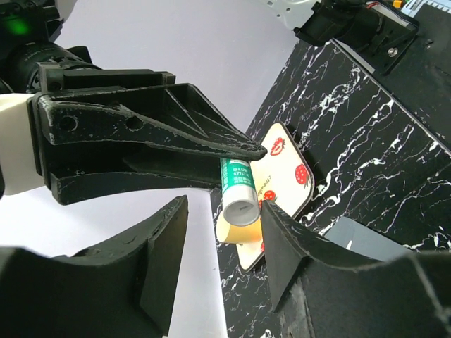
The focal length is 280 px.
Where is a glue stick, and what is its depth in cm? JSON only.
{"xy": [240, 202], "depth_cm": 14.0}
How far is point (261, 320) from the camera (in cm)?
63.5
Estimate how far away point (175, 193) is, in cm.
110.1
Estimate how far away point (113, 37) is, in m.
0.719
